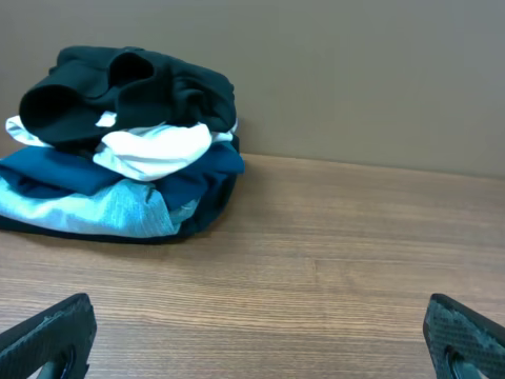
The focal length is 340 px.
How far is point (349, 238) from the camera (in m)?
0.435
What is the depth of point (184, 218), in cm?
37.6
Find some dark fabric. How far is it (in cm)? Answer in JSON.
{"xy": [183, 185], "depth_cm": 36.5}
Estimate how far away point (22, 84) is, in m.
0.566
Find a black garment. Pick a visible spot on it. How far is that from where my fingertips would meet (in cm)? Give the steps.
Where the fingertips would meet: pixel (258, 311), depth ≈ 9.5 cm
Black garment: pixel (134, 82), depth ≈ 32.7 cm
Ahead = object depth - fingertip depth = 32.7 - 9.5 = 23.2 cm
Right of the fingertips ≈ -12.2 cm
Down from the fingertips ≈ -13.7 cm
Distance = √(ahead² + right² + down²) = √(23.2² + (-12.2)² + (-13.7)²) = 29.6 cm
